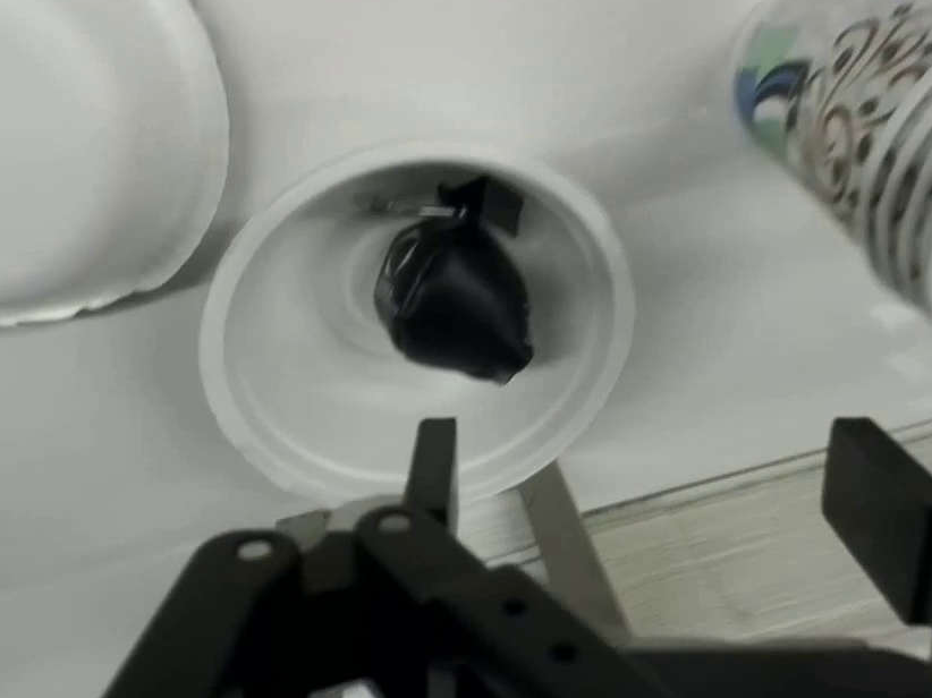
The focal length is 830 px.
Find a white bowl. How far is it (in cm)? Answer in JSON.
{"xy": [320, 396], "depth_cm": 34.2}
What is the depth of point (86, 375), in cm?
32.5
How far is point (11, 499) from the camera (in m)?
0.348
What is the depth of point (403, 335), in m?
0.299
